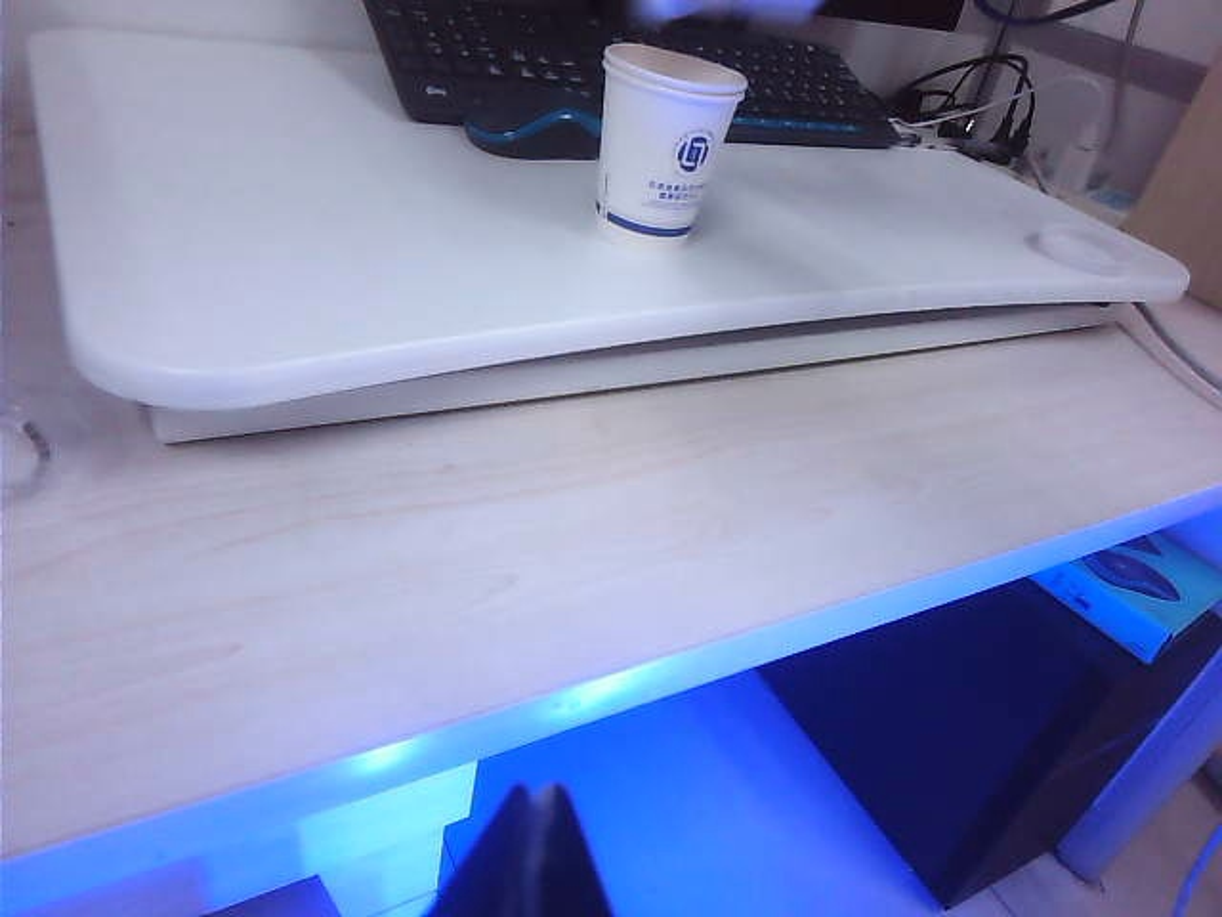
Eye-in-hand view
Could a parallel gripper set to 0.031 m close around the small white paper cup? Answer yes or no. Answer: no
What distance is the small white paper cup from the camera at? Answer: 0.426 m
